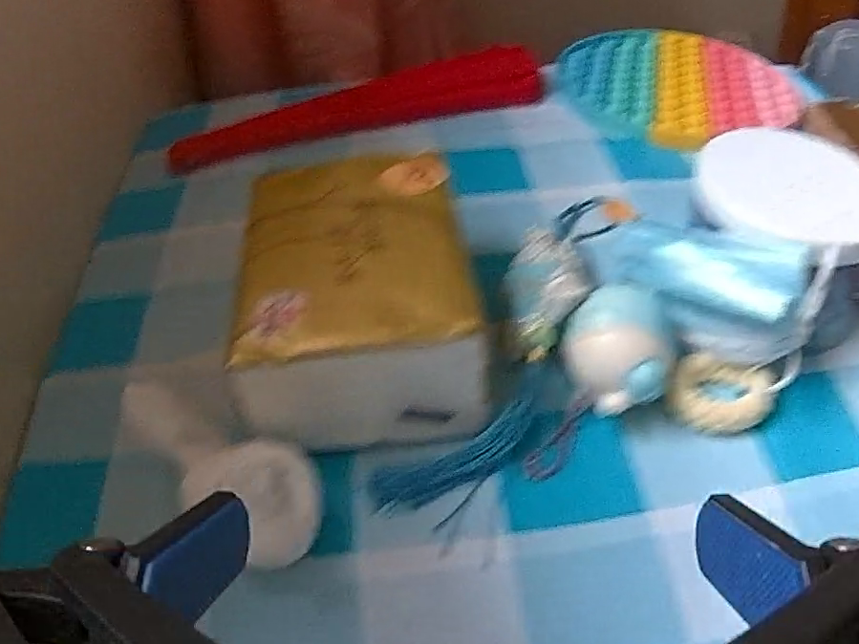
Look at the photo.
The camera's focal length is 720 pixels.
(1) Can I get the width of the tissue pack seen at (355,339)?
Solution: 93 millimeters
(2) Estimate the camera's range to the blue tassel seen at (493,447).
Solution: 279 millimeters
